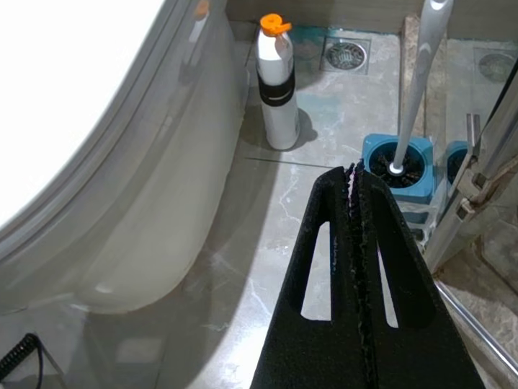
Question: the white cleaner bottle, width
Answer: around 0.054 meters

Question: How far does the camera sit from the white cleaner bottle?
Answer: around 0.635 meters

